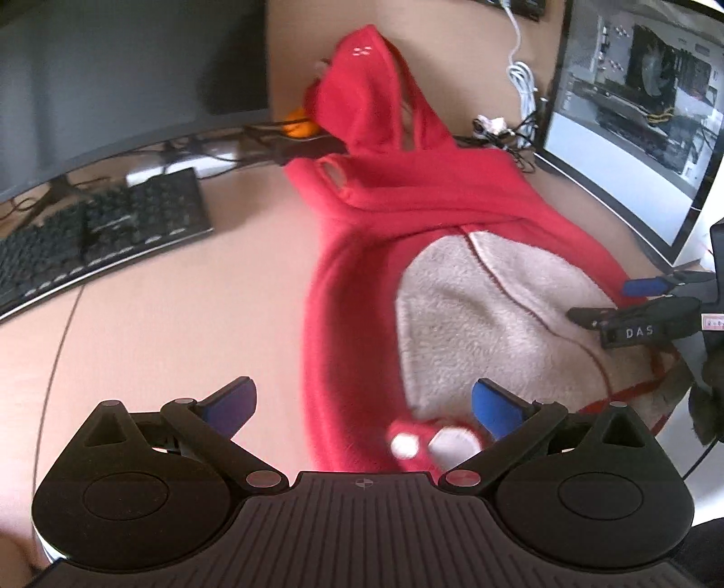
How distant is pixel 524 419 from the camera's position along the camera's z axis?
0.089 m

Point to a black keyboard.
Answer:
(104, 231)

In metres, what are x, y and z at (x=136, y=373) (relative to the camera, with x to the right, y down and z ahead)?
(-0.162, 0.054, 0.202)

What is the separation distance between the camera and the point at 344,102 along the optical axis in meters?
0.372

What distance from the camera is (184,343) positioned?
226mm

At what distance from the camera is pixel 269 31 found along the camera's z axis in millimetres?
363

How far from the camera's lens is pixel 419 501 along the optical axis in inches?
2.08

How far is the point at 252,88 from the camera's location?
322mm

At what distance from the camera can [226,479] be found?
0.060m

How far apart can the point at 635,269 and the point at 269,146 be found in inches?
21.48

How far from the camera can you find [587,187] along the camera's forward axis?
45.1cm

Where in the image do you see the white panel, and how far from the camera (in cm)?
(475, 317), 25.2 cm

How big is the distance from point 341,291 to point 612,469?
0.208 meters

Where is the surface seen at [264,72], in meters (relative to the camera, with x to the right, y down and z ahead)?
(-0.111, -0.257, 0.313)

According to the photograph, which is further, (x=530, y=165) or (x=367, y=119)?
(x=530, y=165)

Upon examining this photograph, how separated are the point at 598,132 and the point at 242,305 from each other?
22.98 inches

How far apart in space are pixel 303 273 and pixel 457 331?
0.136 m

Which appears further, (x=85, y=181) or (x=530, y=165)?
(x=530, y=165)

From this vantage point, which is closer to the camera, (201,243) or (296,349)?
(296,349)

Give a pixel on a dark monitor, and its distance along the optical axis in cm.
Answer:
(113, 68), 23.9 cm
